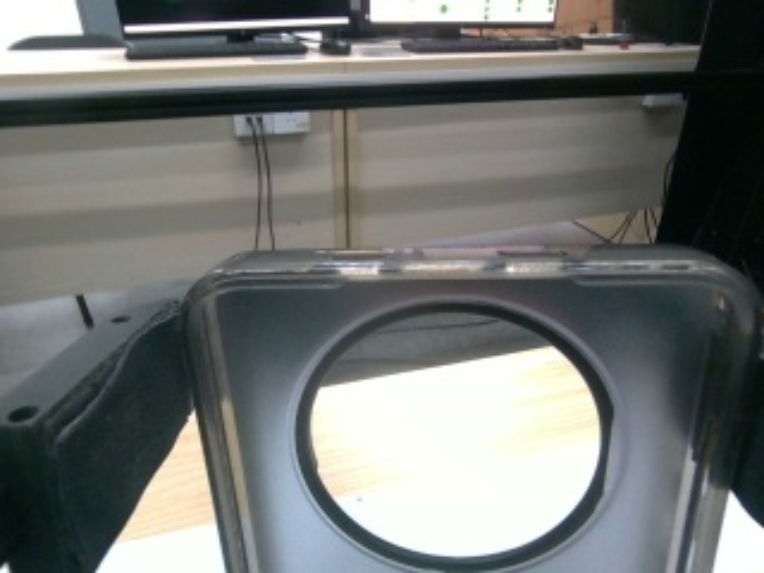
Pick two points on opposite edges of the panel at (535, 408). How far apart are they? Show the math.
True span: about 8.1 cm
Edge pixels: (196, 408), (741, 408)
Span in pixels = 741 - 196 = 545 px
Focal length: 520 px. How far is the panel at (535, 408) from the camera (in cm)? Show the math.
Distance = focal length * true span / span in pixels = 520 * 8.1 / 545 = 7.7 cm
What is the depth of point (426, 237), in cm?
152.7
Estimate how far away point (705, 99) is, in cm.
111.8
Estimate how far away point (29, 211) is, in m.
1.128
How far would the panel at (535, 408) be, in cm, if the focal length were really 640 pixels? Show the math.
Distance = focal length * true span / span in pixels = 640 * 8.1 / 545 = 9.5 cm
